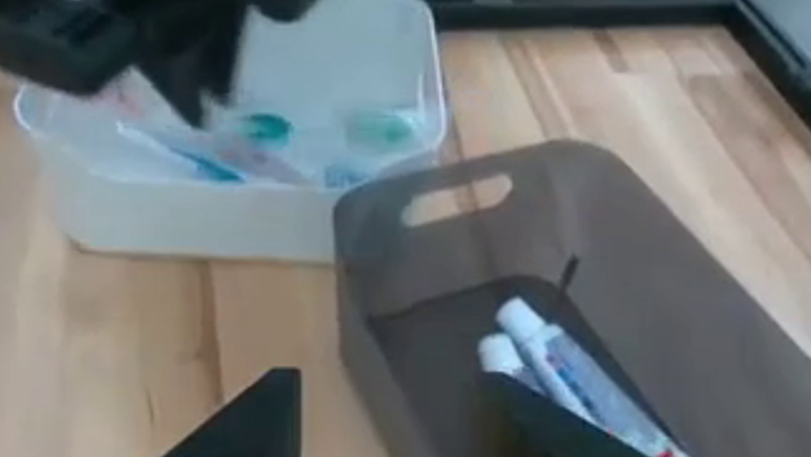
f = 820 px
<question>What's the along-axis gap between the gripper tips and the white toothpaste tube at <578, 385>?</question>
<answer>21.6 cm</answer>
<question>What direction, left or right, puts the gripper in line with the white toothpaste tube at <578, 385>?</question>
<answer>right</answer>
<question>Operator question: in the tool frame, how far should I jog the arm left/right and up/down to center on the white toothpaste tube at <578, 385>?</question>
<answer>9.9 cm right / 11.9 cm down</answer>
